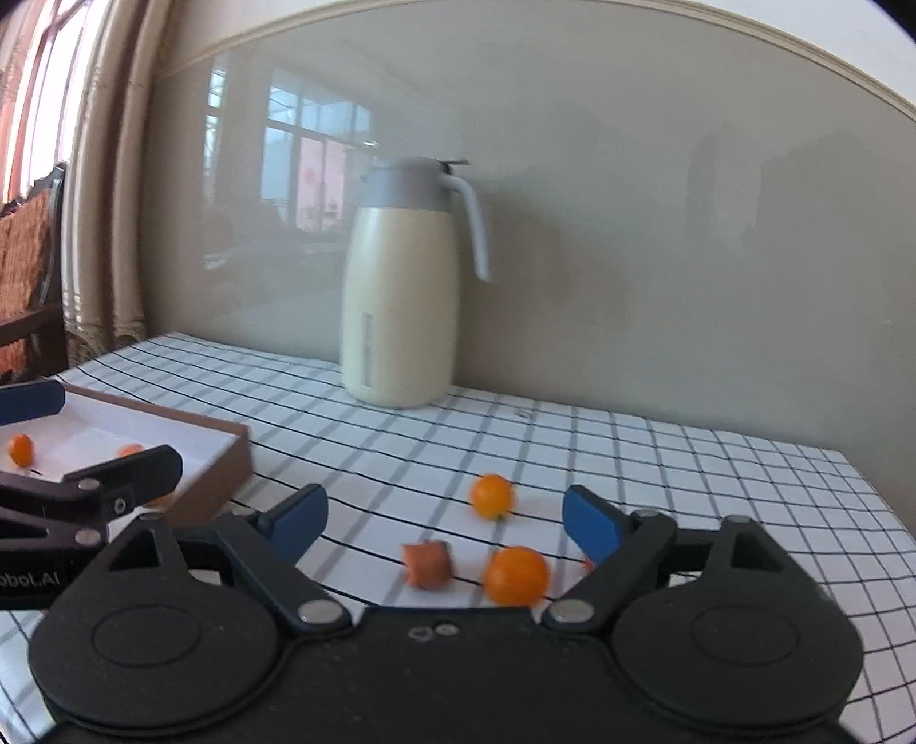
Physically, between the grey lid and the small orange fruit at 491,495, the wider object is the grey lid.
compared to the brown-rimmed white tray at 226,461, the small orange fruit at 491,495 is more to the right in this shot.
Along the image's vertical axis, the grey lid is displaced from the brown-rimmed white tray at 226,461 in this direction: up.
For the grey lid to get to the brown-rimmed white tray at 226,461, it must be dragged across the image to the left.
Sliding the grey lid over to the small orange fruit at 491,495 would move it in the image in this vertical direction: down.
